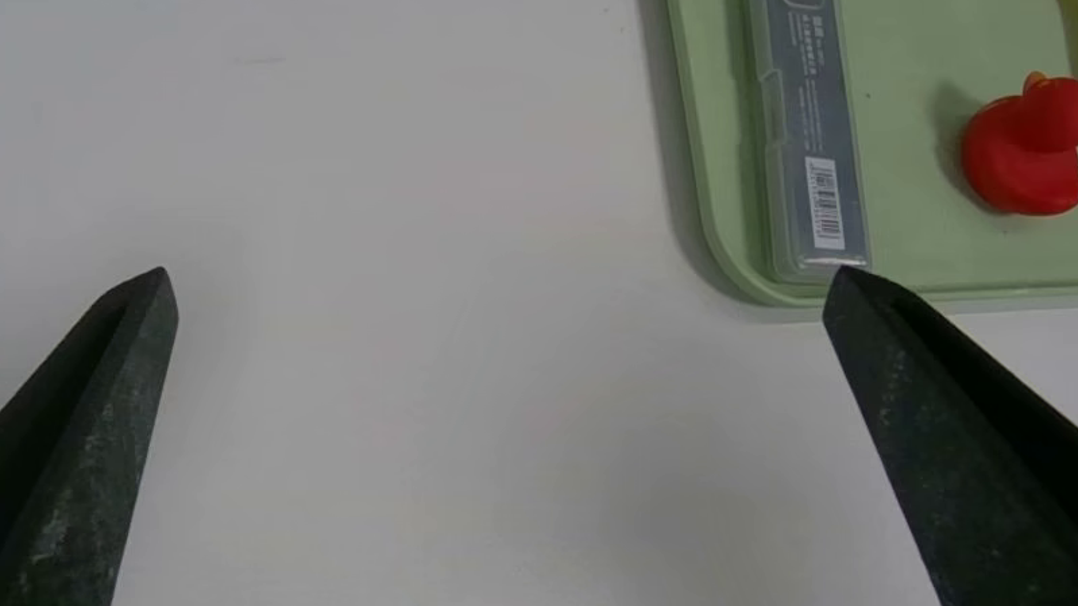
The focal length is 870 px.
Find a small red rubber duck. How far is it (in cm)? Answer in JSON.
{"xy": [1027, 134], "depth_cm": 32.6}
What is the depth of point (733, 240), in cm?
31.3
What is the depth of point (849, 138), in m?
0.32
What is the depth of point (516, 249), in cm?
29.6
